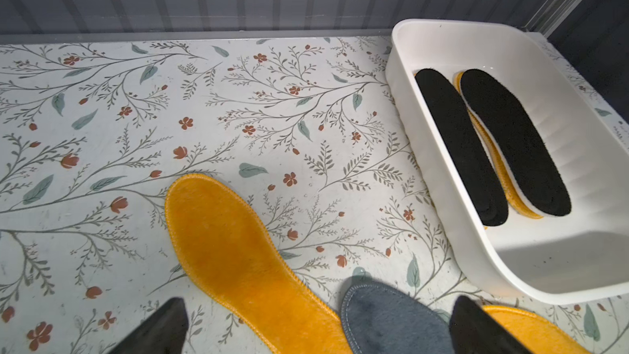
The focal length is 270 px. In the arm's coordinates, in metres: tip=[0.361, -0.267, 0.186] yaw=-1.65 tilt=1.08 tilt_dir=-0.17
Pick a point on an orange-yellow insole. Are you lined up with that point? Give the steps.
Orange-yellow insole: at (249, 271)
Spot straight below the gripper: (286, 336)
Error right in the image ≈ -0.038 m
Error up in the image ≈ 0.047 m
Image right, in the arm's axes = (cos(yaw), sin(yaw)) = (cos(-1.65), sin(-1.65)) = (-0.079, -0.997)
Image up, in the arm's axes = (-sin(yaw), cos(yaw)) = (0.997, -0.079)
Move = error right × image right + error up × image up = -0.038 × (-0.079, -0.997) + 0.047 × (0.997, -0.079) = (0.050, 0.034) m
Target = tip + move = (0.361, -0.267) + (0.050, 0.034) = (0.411, -0.233) m
Length of the move = √(0.050² + 0.034²) = 0.060 m
Lined up (within 0.02 m)? 0.060 ≥ 0.02, so no
